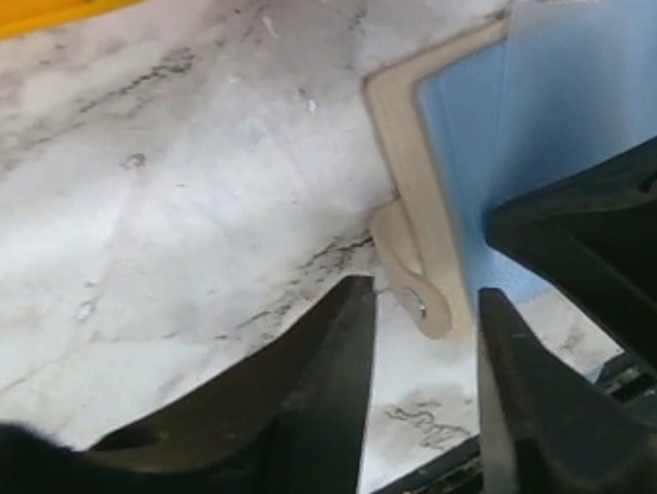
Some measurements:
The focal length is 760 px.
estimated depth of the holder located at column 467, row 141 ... 0.239 m
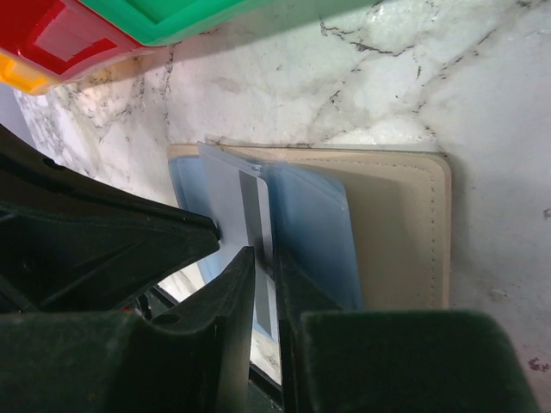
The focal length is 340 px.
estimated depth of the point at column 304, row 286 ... 0.095 m
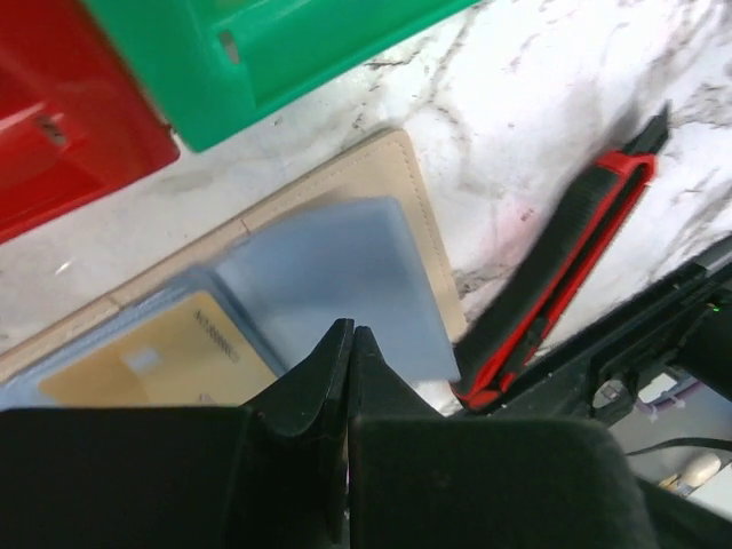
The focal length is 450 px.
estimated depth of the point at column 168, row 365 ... 0.140 m
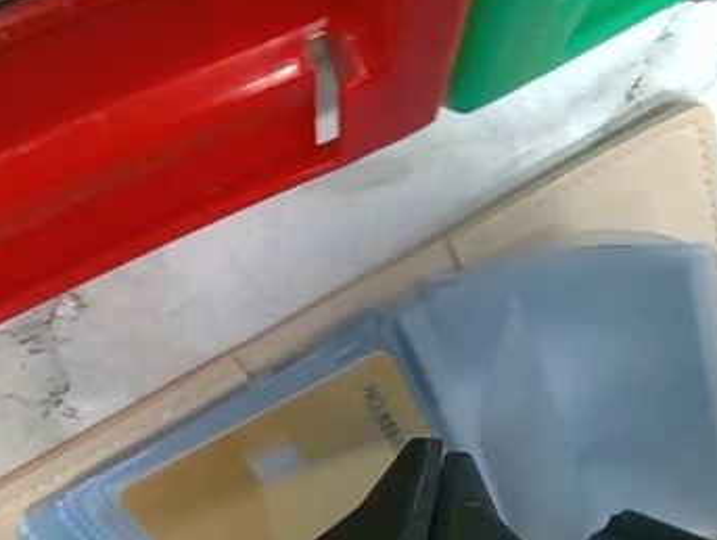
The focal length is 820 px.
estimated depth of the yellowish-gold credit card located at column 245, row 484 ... 0.151 m
